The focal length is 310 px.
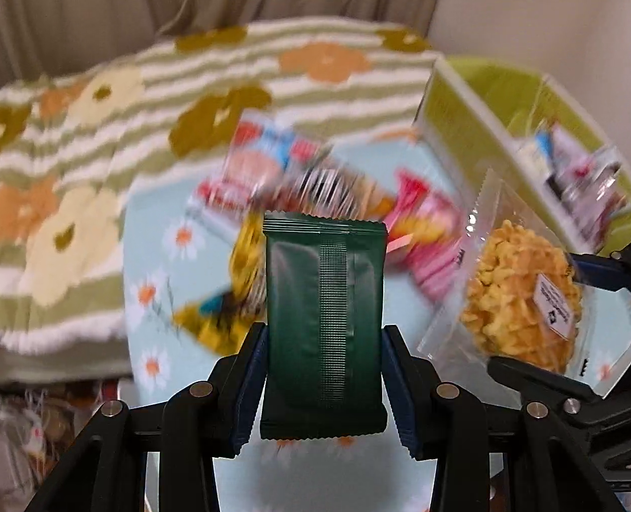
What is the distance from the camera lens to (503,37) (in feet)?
2.517

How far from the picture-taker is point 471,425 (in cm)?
6.2

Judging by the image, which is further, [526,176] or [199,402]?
[526,176]

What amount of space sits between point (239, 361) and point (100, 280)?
49.0cm

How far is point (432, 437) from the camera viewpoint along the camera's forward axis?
0.216ft

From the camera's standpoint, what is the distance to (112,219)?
51.2 centimetres

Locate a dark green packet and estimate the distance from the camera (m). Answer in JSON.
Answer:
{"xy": [324, 319], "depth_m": 0.118}

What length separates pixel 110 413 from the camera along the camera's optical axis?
2.49 inches

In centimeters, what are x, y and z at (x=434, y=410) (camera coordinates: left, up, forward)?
(-3.3, -4.3, 7.4)

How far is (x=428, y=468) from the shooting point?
0.701 ft

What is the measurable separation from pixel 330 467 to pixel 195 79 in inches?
37.79

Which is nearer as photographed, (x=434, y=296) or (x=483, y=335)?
(x=483, y=335)

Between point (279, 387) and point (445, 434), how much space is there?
6.9cm

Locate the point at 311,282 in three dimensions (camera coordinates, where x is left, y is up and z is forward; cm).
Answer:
(0.2, -1.0, 12.0)

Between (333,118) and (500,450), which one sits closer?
(500,450)

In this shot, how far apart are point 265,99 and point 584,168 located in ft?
2.335

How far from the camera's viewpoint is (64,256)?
450mm

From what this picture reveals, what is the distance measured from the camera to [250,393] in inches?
3.51
